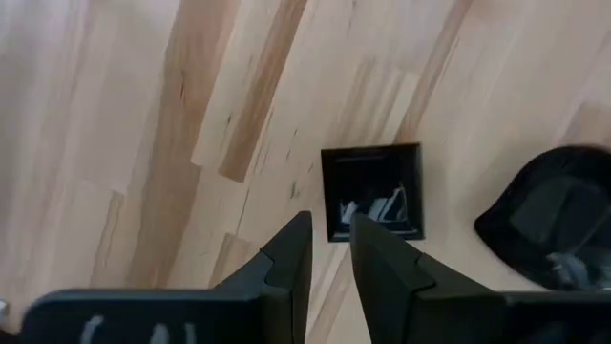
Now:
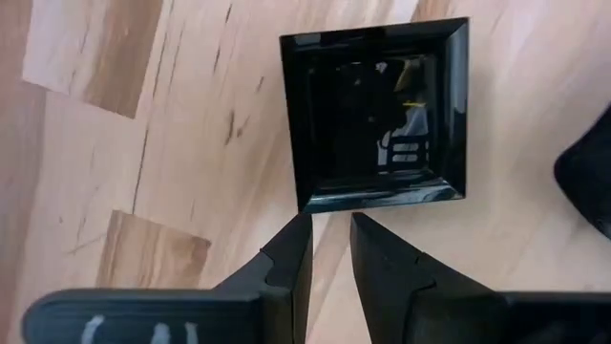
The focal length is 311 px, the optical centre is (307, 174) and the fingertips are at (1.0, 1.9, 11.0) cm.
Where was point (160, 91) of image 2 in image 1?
[257, 170]
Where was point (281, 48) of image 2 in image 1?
[321, 154]
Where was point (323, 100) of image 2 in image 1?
[342, 182]
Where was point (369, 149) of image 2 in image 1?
[368, 209]
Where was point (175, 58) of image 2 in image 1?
[266, 154]
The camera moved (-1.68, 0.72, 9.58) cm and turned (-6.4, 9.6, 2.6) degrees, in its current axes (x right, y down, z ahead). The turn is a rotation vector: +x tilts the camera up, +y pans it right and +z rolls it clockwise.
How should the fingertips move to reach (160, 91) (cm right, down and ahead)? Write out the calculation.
Same point in image 1: (257, 170)
Lens distortion: small
With the camera's turn undone = (257, 170) rotated by (6.4, -9.6, -2.6) degrees = (200, 138)
Disparity in y = 138 - 91 = 47 px
Pixels from centre = 138 - 174 = -36 px
Depth = (focal length * move down - pixels from centre * move ahead) / disparity = (311 * 0.72 - (-36) * 9.58) / 47 = (223.92 - (-344.88)) / 47 = 568.8 / 47 = 12.1 cm
Right of the camera = (x - centre x) * depth / focal length = (160 - 307) * 12.1 / 311 = -5.7 cm
Down from the camera = (y - centre y) * depth / focal length = (91 - 174) * 12.1 / 311 = -3.2 cm
Offset = (right, down, depth) - fingertips = (-5.7, -3.2, 12.1) - (1.0, 1.9, 11.0) = (-6.7, -5.1, 1.1) cm
Would the fingertips close on that exact spot? no
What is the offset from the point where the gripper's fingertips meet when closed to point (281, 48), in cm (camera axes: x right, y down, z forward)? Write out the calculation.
Same point in image 1: (321, 154)
Lens distortion: small
With the camera's turn undone = (321, 154) rotated by (6.4, -9.6, -2.6) degrees = (267, 119)
Disparity in y = 119 - 48 = 71 px
Pixels from centre = 119 - 174 = -55 px
Depth = (focal length * move down - pixels from centre * move ahead) / disparity = (311 * 0.72 - (-55) * 9.58) / 71 = (223.92 - (-526.9)) / 71 = 750.82 / 71 = 10.6 cm
Right of the camera = (x - centre x) * depth / focal length = (281 - 307) * 10.6 / 311 = -0.9 cm
Down from the camera = (y - centre y) * depth / focal length = (48 - 174) * 10.6 / 311 = -4.3 cm
Offset = (right, down, depth) - fingertips = (-0.9, -4.3, 10.6) - (1.0, 1.9, 11.0) = (-1.9, -6.2, -0.4) cm
Would the fingertips close on that exact spot? no
